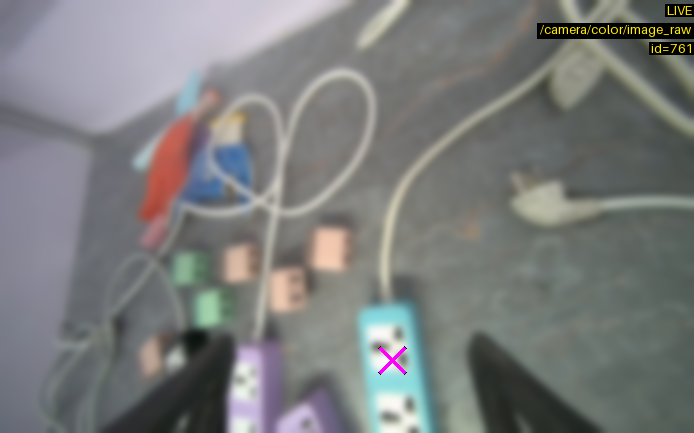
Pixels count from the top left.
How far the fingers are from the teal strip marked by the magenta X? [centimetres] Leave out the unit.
13.5
